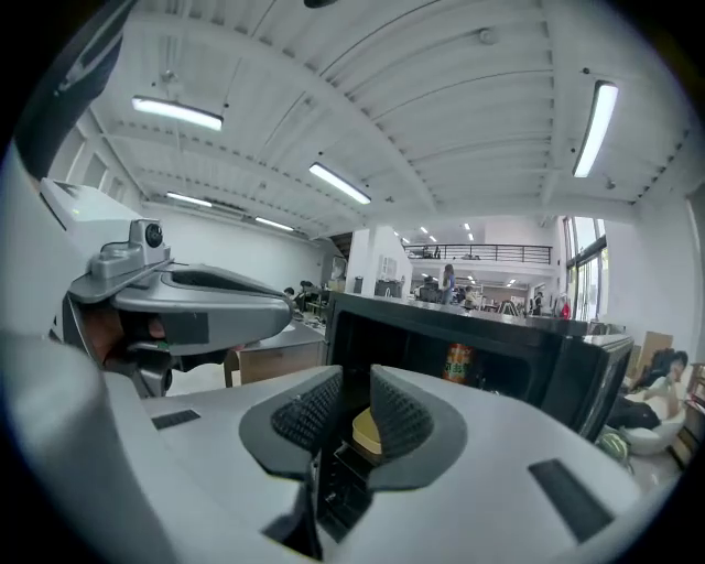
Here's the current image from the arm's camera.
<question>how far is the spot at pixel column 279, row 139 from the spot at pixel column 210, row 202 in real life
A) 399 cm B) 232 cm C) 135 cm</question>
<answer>A) 399 cm</answer>
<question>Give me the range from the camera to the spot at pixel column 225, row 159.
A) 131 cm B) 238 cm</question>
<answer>B) 238 cm</answer>
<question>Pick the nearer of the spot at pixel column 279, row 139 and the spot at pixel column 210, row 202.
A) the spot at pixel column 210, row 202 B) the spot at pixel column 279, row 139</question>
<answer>B) the spot at pixel column 279, row 139</answer>
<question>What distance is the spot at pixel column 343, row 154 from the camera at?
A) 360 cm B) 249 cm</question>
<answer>B) 249 cm</answer>
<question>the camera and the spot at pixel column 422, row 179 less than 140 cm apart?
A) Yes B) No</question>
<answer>B) No</answer>
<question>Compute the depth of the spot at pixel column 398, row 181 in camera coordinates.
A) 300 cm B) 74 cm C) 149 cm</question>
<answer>A) 300 cm</answer>
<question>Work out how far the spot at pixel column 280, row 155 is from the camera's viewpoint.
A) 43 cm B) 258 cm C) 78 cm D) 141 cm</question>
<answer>B) 258 cm</answer>
